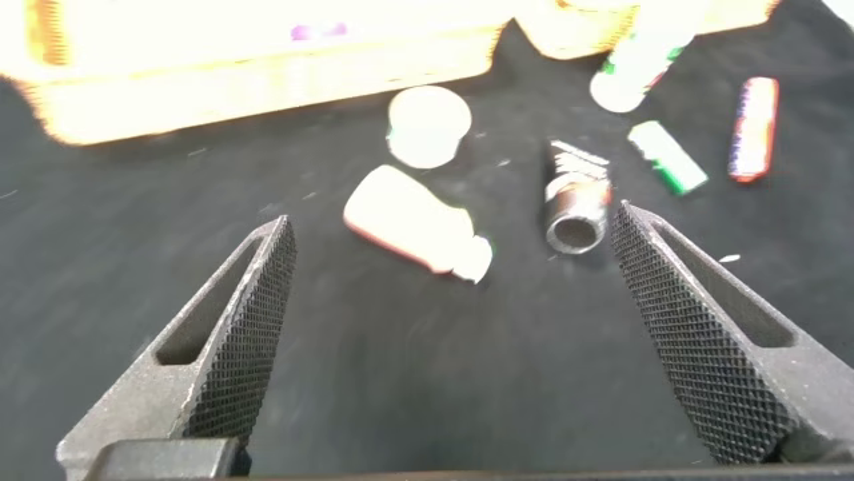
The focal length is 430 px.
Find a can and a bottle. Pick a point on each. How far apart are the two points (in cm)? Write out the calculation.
Can: pixel (579, 179), depth: about 35.8 cm
Bottle: pixel (395, 213), depth: about 31.9 cm
Offset in the image plane: about 15.4 cm
Depth offset = 35.8 - 31.9 = 3.9 cm
Distance = sqrt(offset in the image plane^2 + depth offset^2) = sqrt(15.4^2 + 3.9^2) = 15.9 cm
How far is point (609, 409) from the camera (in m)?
0.307
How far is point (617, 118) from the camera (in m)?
0.462
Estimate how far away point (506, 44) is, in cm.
48.6
